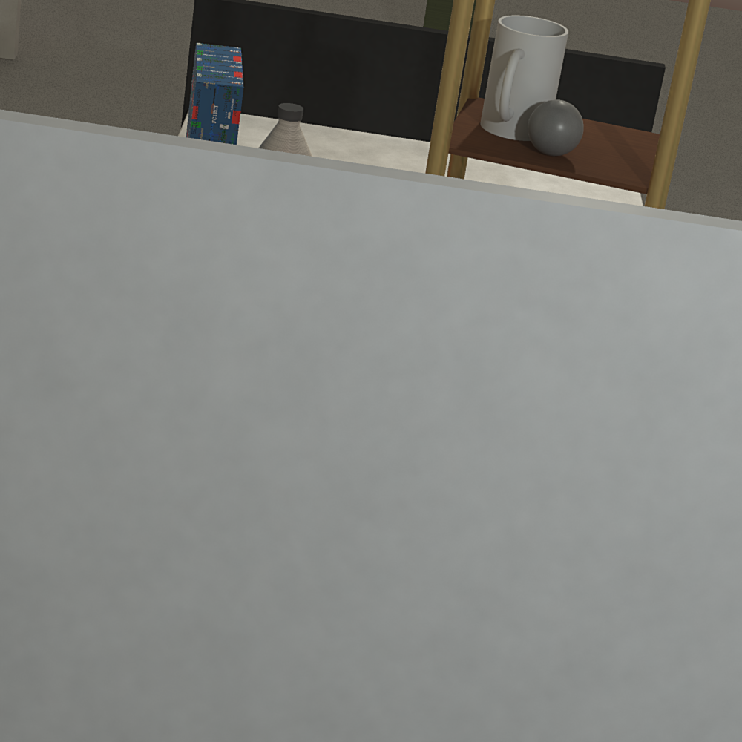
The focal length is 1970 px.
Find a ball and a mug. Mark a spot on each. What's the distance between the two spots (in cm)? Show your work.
Ball: at (555, 127), depth ≈ 197.0 cm
Mug: at (521, 73), depth ≈ 200.6 cm
Gap across the image ≈ 6.7 cm
Depth gap = 200.6 - 197.0 = 3.6 cm
Distance = sqrt(gap across the image^2 + depth gap^2) = sqrt(6.7^2 + 3.6^2) = 7.6 cm
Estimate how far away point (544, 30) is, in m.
2.054
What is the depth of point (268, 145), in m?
2.366
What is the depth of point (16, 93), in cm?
473.3
